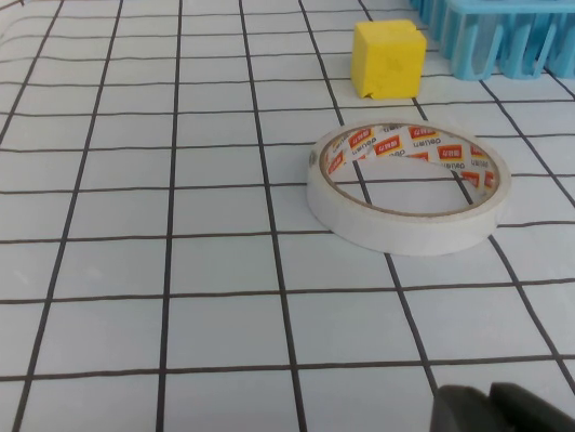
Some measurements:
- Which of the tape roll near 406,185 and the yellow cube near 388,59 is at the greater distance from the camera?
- The yellow cube
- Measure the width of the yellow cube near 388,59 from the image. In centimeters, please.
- About 4.7 cm
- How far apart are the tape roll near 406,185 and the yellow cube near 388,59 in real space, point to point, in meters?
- About 0.104 m
